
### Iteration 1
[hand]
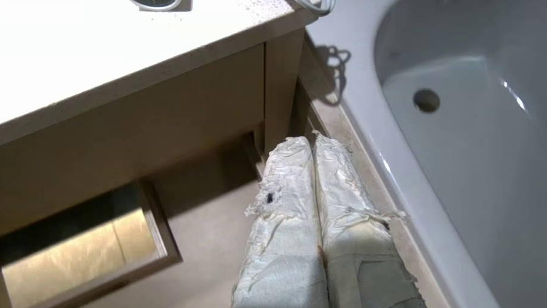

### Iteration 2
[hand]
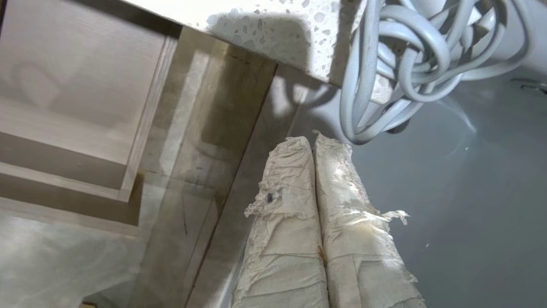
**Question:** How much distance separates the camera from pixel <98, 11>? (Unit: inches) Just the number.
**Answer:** 25.7

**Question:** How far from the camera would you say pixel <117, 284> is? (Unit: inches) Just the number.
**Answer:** 42.4

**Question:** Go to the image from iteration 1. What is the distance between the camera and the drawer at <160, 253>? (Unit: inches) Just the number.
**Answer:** 32.7

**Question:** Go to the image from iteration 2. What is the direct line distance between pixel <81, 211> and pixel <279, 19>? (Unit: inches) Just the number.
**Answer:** 21.7

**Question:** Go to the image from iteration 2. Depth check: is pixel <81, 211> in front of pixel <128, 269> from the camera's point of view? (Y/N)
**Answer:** Y.

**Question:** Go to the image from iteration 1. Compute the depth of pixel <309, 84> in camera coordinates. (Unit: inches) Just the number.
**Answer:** 27.9

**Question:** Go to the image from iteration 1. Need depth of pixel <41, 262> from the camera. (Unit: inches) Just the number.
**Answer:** 36.2

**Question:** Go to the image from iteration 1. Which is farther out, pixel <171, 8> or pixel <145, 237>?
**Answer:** pixel <145, 237>

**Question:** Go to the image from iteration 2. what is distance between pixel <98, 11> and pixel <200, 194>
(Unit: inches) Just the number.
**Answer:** 14.1

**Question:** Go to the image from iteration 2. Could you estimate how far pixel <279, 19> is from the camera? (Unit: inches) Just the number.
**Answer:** 7.3

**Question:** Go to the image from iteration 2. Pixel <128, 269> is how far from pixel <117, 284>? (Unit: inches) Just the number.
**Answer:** 2.0

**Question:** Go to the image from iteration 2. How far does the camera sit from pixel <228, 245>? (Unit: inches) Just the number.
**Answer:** 19.4

